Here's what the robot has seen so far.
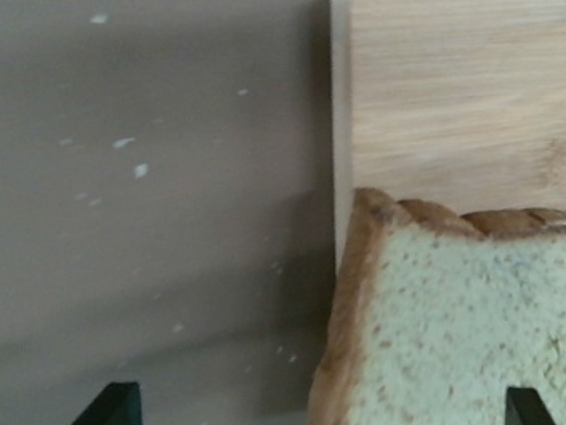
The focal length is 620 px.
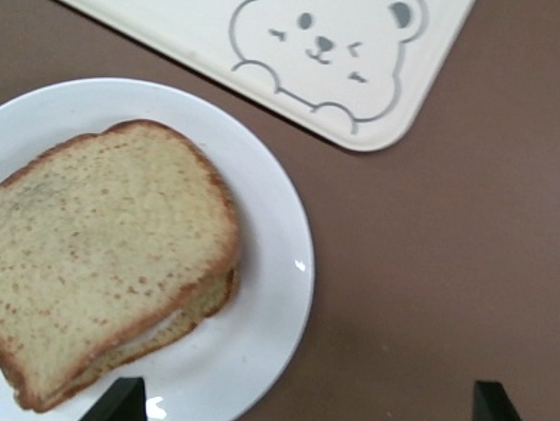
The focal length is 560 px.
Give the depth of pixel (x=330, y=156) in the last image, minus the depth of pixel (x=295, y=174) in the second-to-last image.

15.7 cm.

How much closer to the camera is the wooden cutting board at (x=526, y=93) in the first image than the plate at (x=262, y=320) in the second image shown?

15.7 cm.

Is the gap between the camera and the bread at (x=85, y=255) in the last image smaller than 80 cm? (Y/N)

Y.

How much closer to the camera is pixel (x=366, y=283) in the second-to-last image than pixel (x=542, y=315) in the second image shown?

19.6 cm.

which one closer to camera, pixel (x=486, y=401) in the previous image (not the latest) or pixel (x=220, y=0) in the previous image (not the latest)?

Pixel (x=220, y=0) in the previous image (not the latest).

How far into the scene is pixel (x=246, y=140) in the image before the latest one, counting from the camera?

20.0 cm.

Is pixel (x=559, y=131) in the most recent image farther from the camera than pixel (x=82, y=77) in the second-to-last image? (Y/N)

Y.

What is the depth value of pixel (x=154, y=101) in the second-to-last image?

18.9 cm.

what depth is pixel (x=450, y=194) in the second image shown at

37.3 cm.

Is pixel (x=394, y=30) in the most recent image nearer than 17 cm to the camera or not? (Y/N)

N.

